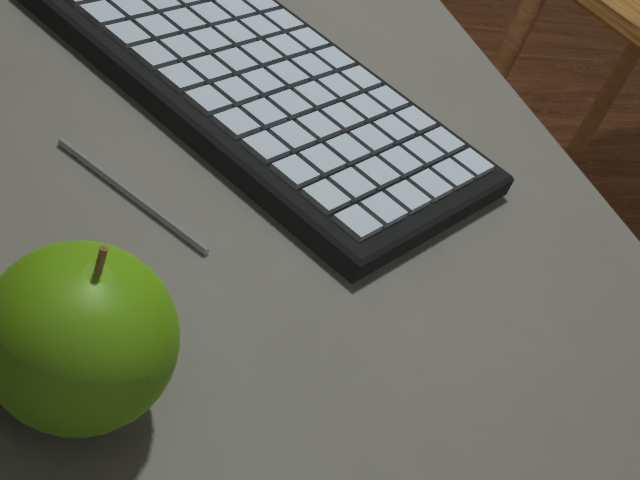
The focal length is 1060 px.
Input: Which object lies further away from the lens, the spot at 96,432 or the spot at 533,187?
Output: Depth comparison of the spot at 96,432 and the spot at 533,187: the farther is the spot at 533,187.
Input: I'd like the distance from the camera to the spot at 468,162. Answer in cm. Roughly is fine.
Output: Along the camera's viewing axis, the spot at 468,162 is 52 centimeters out.
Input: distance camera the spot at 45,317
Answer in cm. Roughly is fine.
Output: The spot at 45,317 sits 31 centimeters from the camera.
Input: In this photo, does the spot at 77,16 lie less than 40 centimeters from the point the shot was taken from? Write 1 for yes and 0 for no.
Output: 0
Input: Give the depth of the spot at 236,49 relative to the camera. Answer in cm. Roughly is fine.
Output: The camera sees the spot at 236,49 at a depth of 53 centimeters.
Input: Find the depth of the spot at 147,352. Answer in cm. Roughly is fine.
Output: The picture puts the spot at 147,352 at a depth of 32 centimeters.
